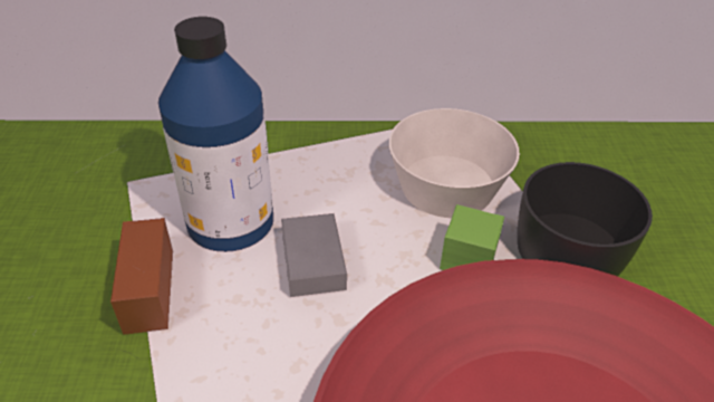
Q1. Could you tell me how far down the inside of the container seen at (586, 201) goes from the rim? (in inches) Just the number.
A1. 1.8

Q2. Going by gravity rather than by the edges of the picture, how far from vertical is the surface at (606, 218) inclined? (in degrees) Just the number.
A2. 9

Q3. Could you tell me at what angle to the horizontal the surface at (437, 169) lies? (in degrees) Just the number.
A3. 0

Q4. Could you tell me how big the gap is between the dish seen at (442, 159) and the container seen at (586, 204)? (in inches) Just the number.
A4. 0.6

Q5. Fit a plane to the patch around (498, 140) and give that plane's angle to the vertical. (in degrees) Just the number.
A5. 16

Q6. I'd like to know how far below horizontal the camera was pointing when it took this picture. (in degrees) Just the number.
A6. 42

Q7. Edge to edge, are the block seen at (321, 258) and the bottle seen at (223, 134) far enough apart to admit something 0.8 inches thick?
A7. No.

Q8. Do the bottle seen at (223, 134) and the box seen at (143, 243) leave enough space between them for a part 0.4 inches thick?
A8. Yes.

